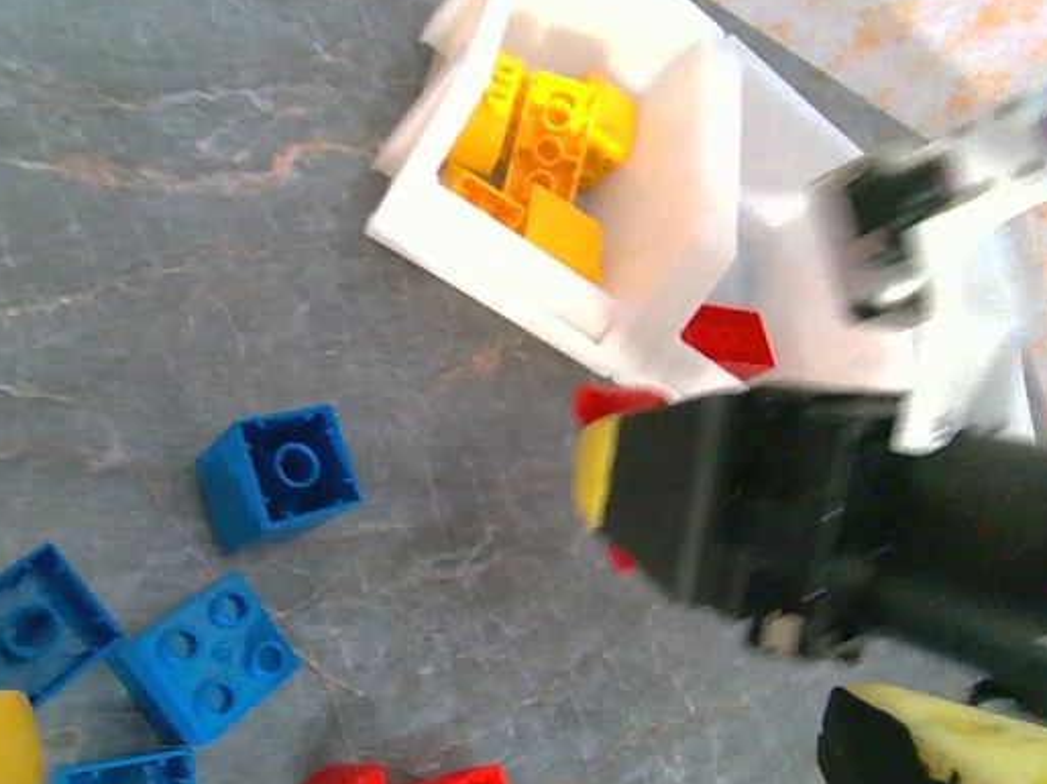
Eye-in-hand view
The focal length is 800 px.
(1) Assuming identical actual sizes, which would cover more pixels: the blue lego at pixel (x=31, y=628) or the yellow lego at pixel (x=557, y=227)?
Solution: the blue lego
(2) Cropping slivers off the image's upper edge, which object is lost sooner, the blue brick at pixel (x=212, y=658) or the yellow lego at pixel (x=557, y=227)?
Solution: the yellow lego
(3) If this photo were flipped top-to-bottom, would the yellow lego at pixel (x=557, y=227) appear to the left or right of the blue lego at pixel (x=31, y=628)?
Solution: right
(4) Comparing closeness to the camera, which of these claims is a mistake: the yellow lego at pixel (x=557, y=227) is nearer or the blue brick at pixel (x=212, y=658) is nearer?
Solution: the yellow lego is nearer
(5) Which half of the photo could be discarded by mistake without losing the blue brick at pixel (x=212, y=658), right or left?
Solution: right
(6) Panning a tight window horizontally from the blue brick at pixel (x=212, y=658) toward the yellow lego at pixel (x=557, y=227): is that a pan to the right or left?
Solution: right
